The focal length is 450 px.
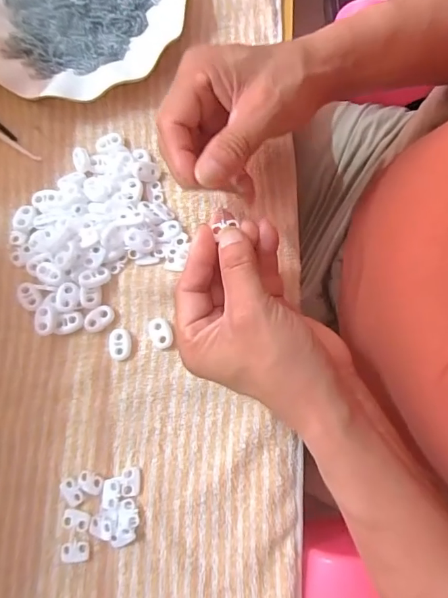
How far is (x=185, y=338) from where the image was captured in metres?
0.269

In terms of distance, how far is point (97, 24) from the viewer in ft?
1.234

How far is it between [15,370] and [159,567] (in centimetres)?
16.9

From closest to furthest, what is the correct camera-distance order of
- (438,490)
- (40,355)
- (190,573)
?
(438,490)
(190,573)
(40,355)

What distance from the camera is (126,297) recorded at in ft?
1.124

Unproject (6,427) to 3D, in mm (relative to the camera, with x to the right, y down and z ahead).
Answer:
(-149, 87, 336)

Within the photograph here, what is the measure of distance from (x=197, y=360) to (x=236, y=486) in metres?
0.105

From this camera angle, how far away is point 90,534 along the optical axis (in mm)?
317

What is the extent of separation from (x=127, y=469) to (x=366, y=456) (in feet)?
0.548

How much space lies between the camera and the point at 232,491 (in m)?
0.312

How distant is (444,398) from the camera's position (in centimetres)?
24.6

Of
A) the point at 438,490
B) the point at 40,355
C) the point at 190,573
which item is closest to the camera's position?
the point at 438,490

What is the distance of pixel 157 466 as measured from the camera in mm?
322

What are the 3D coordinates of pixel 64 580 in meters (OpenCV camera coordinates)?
(-0.102, 0.183, 0.318)

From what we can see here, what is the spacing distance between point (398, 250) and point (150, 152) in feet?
0.684

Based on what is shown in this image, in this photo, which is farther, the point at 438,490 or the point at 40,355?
the point at 40,355

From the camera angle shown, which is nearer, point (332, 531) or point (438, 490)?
point (438, 490)

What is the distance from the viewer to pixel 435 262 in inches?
10.00

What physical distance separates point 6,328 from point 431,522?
309mm

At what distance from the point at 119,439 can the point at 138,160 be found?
0.683 ft

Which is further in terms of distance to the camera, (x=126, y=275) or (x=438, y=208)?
(x=126, y=275)

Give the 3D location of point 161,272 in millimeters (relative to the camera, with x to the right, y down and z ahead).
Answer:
(-44, -22, 340)

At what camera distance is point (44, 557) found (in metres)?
0.321
